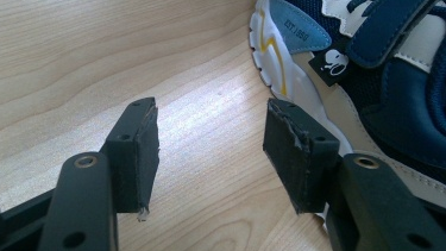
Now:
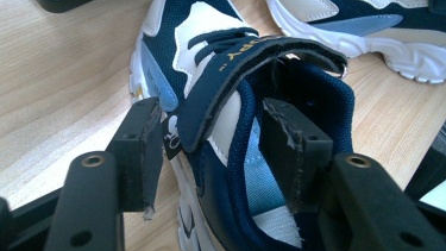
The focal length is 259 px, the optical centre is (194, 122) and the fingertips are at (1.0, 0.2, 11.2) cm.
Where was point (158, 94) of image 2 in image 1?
[305, 37]
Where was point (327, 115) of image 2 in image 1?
out of view
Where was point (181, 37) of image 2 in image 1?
out of view
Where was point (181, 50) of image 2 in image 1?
[328, 1]
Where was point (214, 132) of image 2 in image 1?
[402, 48]
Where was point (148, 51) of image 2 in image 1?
[287, 4]
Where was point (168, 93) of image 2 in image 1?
[320, 33]
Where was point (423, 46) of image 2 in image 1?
out of view
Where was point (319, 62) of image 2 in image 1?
out of view
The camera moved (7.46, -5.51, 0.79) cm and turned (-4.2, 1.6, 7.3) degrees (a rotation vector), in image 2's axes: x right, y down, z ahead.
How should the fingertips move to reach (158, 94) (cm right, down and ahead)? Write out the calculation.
Same point in image 1: (305, 37)
Lens distortion: small
Without the rotation = (305, 37) rotated by (4.2, -1.6, -7.3) degrees = (287, 3)
Parallax in x = 287 - 158 = 129 px
Pixels from centre = 287 - 194 = 93 px
Depth = (focal length * move right - pixels from centre * move ahead) / parallax = (259 * 7.46 - 93 * 0.79) / 129 = (1932.14 - 73.47) / 129 = 1858.67 / 129 = 14.4 cm
Right of the camera = (x - centre x) * depth / focal length = (158 - 194) * 14.4 / 259 = -2.0 cm
Down from the camera = (y - centre y) * depth / focal length = (94 - 122) * 14.4 / 259 = -1.6 cm
From the fingertips = (right, down, depth) - fingertips = (-2.0, -1.6, 14.4) - (1.0, 0.2, 11.2) = (-3.0, -1.8, 3.2) cm
Between the fingers? no
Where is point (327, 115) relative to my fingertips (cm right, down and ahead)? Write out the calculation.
Same point in image 1: out of view, so can't triangulate
Depth ~ 11.1 cm
Right of the camera = (x - centre x) * depth / focal length = (327 - 194) * 11.1 / 259 = 5.7 cm
Down from the camera = (y - centre y) * depth / focal length = (115 - 122) * 11.1 / 259 = -0.3 cm
From the fingertips = (right, down, depth) - fingertips = (5.7, -0.3, 11.1) - (1.0, 0.2, 11.2) = (4.7, -0.5, -0.1) cm
Between the fingers? maybe
